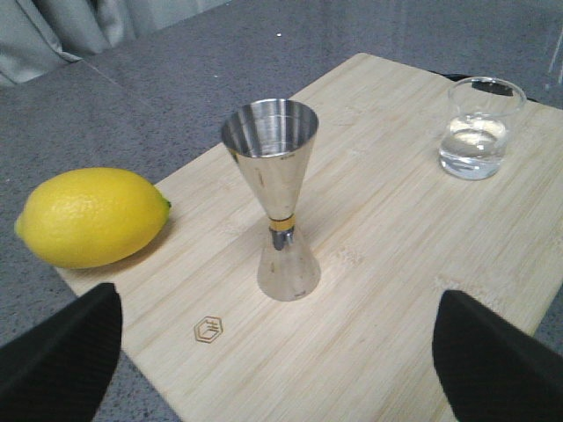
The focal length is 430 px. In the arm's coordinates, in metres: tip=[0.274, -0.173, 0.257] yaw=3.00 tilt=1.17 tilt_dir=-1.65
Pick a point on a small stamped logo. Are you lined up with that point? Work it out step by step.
Small stamped logo: pixel (208, 331)
Where the gripper would land, going straight down: below the image
Offset right in the image ≈ -0.058 m
Offset up in the image ≈ 0.068 m
Image right, in the arm's axes = (cos(yaw), sin(yaw)) = (cos(3.00), sin(3.00)) = (-0.990, 0.141)
Image up, in the arm's axes = (-sin(yaw), cos(yaw)) = (-0.141, -0.990)
Move = offset right × image right + offset up × image up = -0.058 × (-0.990, 0.141) + 0.068 × (-0.141, -0.990) = (0.048, -0.075) m
Goal = tip + move = (0.274, -0.173) + (0.048, -0.075) = (0.322, -0.248) m
Distance to move = √(0.048² + (-0.075)²) = 0.089 m
Lined up (within 0.02 m)? 0.089 ≥ 0.02, so no
